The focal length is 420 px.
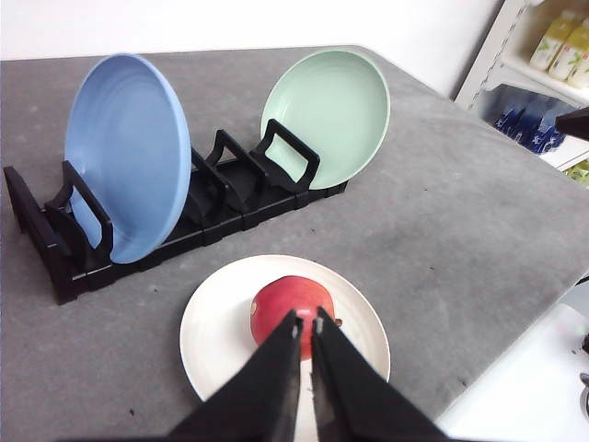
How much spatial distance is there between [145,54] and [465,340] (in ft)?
2.462

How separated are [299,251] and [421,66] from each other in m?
1.200

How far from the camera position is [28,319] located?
37.6 centimetres

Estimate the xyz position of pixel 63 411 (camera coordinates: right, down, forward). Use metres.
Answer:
(-0.190, 0.150, 0.329)

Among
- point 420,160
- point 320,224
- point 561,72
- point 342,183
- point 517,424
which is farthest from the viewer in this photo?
point 561,72

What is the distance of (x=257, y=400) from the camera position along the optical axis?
0.077m

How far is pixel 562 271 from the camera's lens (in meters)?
0.633

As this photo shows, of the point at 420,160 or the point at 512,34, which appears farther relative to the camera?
the point at 512,34

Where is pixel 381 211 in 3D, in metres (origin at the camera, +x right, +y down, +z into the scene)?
(0.114, -0.013, 0.631)

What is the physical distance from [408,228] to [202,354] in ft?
1.169

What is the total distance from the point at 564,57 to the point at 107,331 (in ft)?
5.555

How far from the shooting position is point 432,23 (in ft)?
4.463

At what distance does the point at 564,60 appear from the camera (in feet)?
4.872

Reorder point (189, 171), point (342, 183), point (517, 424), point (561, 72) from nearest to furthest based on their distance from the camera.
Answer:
point (189, 171), point (517, 424), point (342, 183), point (561, 72)

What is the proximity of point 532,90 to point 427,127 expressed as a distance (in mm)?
943

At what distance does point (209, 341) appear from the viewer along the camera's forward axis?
393mm

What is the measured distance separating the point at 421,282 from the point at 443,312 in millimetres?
48

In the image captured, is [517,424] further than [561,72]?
No

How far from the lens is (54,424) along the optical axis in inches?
12.60

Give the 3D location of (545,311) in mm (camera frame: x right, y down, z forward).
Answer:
(316, 121, 557)

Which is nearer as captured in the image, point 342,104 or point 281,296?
point 281,296

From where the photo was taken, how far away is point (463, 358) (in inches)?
18.31

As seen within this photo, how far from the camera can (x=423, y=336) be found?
0.474 meters
